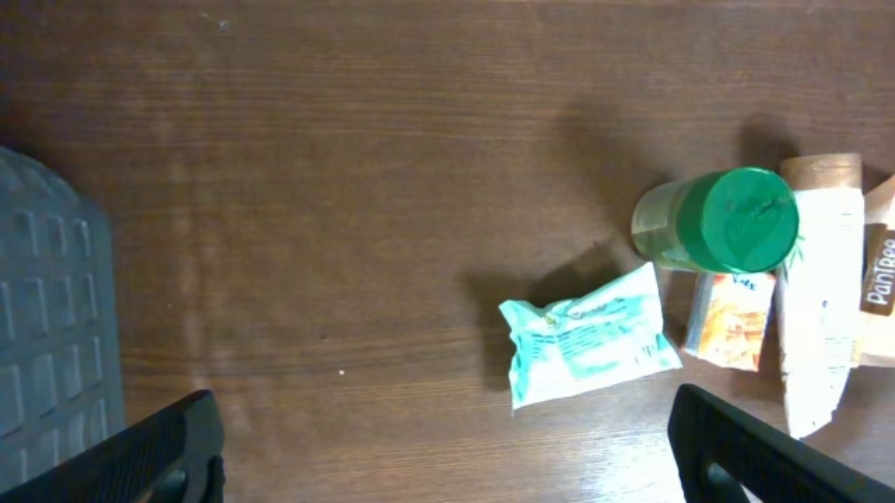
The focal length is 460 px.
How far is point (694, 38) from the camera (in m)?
0.360
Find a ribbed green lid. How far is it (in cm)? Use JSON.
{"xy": [737, 217], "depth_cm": 27.2}
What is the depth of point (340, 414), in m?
0.326
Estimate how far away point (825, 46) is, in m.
0.375
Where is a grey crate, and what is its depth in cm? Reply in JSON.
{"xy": [60, 363], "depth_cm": 23.2}
